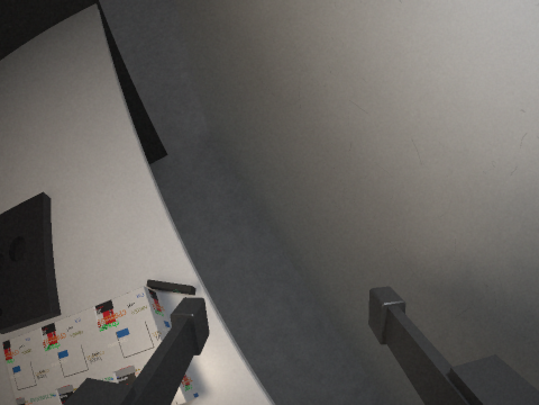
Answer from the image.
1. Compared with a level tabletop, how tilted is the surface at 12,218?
0 degrees.
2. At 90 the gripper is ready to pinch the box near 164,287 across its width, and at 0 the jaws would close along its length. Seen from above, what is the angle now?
7 degrees.
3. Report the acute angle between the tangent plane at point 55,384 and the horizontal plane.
0 degrees.
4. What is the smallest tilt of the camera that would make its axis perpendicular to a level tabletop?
26 degrees.
